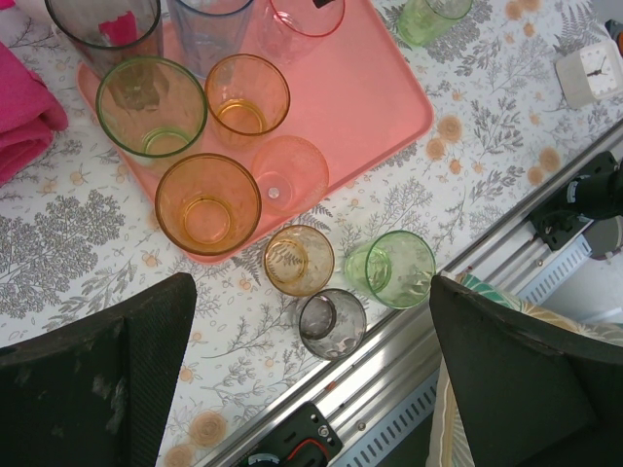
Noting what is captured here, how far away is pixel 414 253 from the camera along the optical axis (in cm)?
43.0

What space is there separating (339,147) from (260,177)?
11.5cm

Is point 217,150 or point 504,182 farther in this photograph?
point 504,182

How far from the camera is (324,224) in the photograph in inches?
18.84

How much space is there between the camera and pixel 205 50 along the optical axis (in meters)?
0.380

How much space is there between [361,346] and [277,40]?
0.389 meters

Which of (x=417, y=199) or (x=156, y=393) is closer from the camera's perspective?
(x=156, y=393)

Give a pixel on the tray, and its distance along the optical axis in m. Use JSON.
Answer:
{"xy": [379, 108], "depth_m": 0.511}

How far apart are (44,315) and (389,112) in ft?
1.554

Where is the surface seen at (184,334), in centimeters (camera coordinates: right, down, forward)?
(-4.5, 3.6, 13.7)

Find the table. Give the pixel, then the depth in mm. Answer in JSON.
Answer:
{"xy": [58, 254], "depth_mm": 398}

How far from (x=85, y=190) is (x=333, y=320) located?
0.312 m

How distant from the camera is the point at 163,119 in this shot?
402 millimetres

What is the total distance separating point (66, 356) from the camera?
0.072 meters

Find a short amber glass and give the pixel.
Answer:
(299, 260)

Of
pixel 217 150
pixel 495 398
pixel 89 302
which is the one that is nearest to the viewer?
pixel 495 398

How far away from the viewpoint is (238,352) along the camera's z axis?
437 millimetres

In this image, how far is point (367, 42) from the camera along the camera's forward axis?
1.690 feet

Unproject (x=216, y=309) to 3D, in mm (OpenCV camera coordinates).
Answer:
(-104, 86, 435)

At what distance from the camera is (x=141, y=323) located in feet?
0.337
